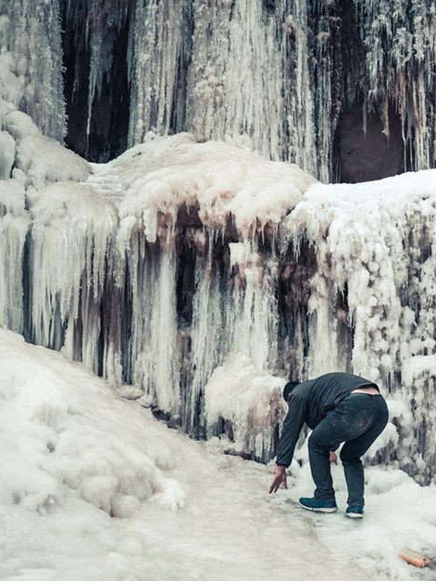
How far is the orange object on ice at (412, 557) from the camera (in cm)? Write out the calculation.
Edge pixels: (398, 552), (428, 564)
Actual span ≈ 21.4 cm
Span in the image = √((428 − 398)² + (564 − 552)²) = 32 px
Focal length ≈ 570 px
Depth = focal length × actual span ÷ span in the image = 570 × 21.4 ÷ 32 = 381.2 cm
